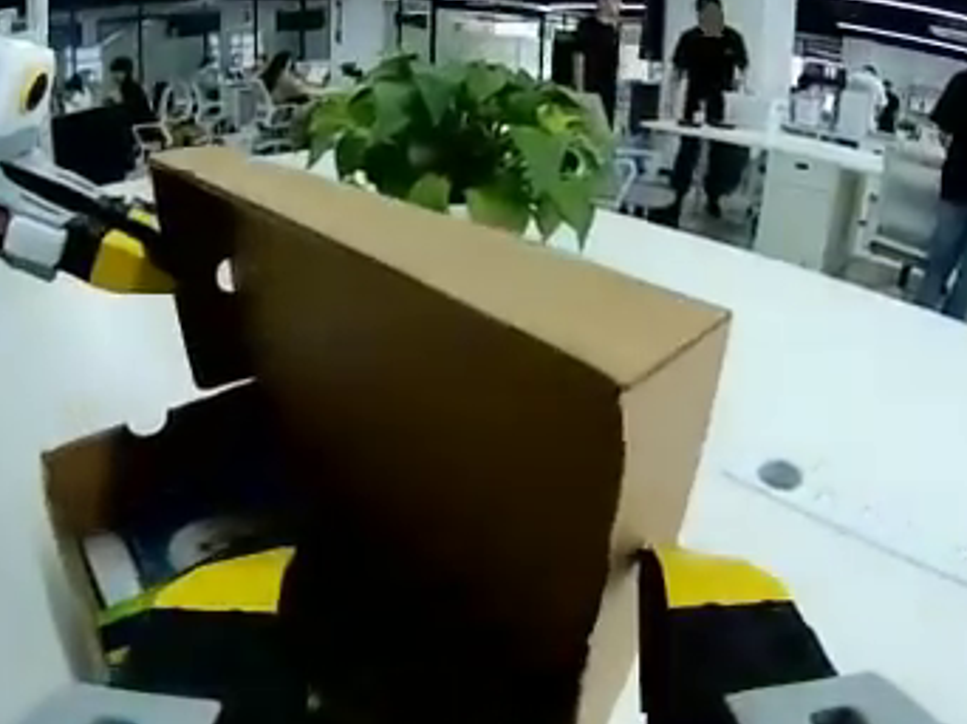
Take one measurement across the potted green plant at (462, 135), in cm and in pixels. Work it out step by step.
Actual size ~ 33.7 cm
Edge pixels: (327, 96), (604, 177)
Size in pixels = sqrt((604 - 327)**2 + (177 - 96)**2) = 289 px
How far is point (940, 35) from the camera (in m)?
4.366
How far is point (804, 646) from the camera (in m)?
0.062
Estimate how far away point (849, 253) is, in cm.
279.1
